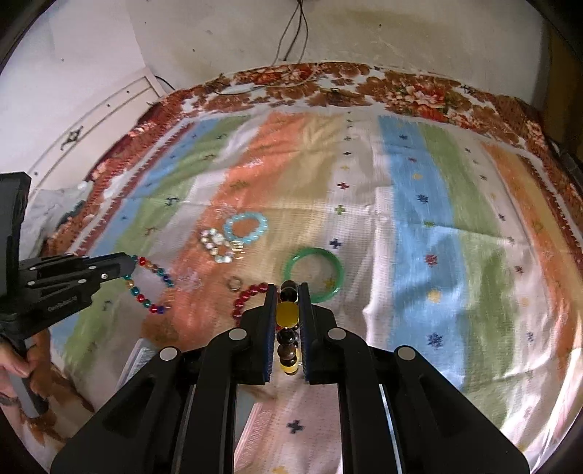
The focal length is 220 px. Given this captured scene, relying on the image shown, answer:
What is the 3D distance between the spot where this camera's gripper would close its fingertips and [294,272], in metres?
0.156

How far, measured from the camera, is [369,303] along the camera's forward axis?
0.245 metres

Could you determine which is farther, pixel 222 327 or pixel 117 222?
pixel 117 222

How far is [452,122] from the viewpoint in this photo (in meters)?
0.503

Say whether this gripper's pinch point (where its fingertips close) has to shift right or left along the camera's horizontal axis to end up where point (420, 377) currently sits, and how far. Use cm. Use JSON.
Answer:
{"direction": "right", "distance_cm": 3.8}

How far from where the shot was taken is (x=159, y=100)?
2.854ft

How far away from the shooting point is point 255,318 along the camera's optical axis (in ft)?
0.296

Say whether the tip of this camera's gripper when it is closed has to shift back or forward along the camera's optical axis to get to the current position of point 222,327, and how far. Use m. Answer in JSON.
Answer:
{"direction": "forward", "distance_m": 0.121}

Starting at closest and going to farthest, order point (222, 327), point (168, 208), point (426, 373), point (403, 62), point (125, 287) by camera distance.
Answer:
point (426, 373), point (222, 327), point (125, 287), point (168, 208), point (403, 62)

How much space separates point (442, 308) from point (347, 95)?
0.697 metres

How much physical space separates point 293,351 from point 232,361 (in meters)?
0.054

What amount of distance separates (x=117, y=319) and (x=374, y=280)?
0.383m

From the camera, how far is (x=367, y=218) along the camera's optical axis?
1.037 ft

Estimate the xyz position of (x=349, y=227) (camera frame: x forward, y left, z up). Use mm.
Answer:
(314, -84, 17)

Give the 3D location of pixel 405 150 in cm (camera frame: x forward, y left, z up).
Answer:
(42.3, -25.4, 19.6)

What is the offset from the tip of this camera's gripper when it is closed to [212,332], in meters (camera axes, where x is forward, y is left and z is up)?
(0.118, 0.097, -0.078)

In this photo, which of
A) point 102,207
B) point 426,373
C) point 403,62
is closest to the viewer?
point 426,373

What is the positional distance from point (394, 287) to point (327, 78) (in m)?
0.822

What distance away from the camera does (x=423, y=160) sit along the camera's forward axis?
1.294ft

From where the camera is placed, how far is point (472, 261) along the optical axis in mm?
251

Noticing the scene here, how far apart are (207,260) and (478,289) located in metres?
0.398

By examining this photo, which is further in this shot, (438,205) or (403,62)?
(403,62)

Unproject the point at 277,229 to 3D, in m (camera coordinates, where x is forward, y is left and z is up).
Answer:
(0.330, 0.020, 0.014)

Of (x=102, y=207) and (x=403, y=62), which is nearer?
(x=102, y=207)

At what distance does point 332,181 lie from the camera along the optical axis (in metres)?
0.377

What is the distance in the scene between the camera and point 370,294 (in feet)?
0.823

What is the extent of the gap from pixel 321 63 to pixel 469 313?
3.256 feet
